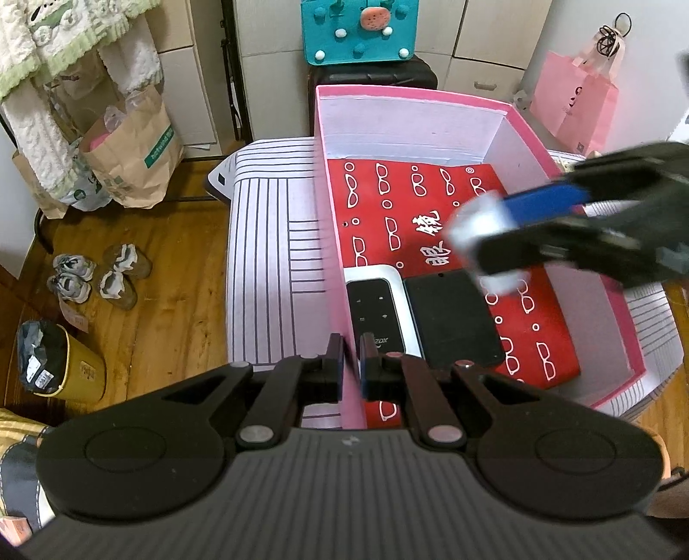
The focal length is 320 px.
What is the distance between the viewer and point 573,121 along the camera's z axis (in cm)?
72.3

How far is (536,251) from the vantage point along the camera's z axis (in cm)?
10.7

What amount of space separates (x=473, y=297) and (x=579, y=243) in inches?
6.30

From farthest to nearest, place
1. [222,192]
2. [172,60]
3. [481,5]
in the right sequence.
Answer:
[172,60], [481,5], [222,192]

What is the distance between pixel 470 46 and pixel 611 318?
3.550 ft

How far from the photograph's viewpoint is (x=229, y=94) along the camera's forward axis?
1.115 metres

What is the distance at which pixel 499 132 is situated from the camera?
303 millimetres

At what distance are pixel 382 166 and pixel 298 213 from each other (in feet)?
0.319

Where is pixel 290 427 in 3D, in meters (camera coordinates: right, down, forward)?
(-0.013, 0.036, 0.065)

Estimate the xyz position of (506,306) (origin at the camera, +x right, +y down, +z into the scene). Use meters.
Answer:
(0.136, 0.034, 0.253)

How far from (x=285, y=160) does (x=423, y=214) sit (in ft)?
0.537

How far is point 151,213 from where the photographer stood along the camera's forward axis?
110.0 centimetres

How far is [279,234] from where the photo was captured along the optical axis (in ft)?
0.964

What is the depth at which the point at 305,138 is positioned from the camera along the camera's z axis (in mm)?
366

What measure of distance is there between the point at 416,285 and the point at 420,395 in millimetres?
180

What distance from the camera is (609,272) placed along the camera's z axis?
0.080m

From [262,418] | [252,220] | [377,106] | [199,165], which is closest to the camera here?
[262,418]

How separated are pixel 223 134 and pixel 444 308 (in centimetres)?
126.8

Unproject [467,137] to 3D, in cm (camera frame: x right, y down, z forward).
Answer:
(12.9, -14.0, 31.3)

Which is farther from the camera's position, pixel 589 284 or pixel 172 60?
pixel 172 60

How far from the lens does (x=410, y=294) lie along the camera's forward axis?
0.816 feet

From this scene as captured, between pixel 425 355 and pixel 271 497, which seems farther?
pixel 425 355
